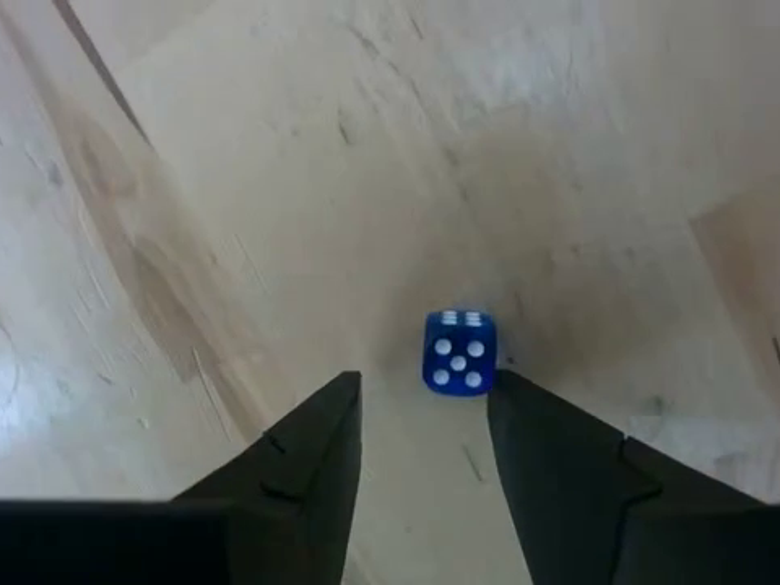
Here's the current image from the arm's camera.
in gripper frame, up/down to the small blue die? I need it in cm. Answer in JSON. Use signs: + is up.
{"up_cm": 1.1}
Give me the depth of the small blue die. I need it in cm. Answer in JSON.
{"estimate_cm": 10.3}
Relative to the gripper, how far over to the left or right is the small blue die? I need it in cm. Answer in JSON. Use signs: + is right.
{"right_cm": 0.6}
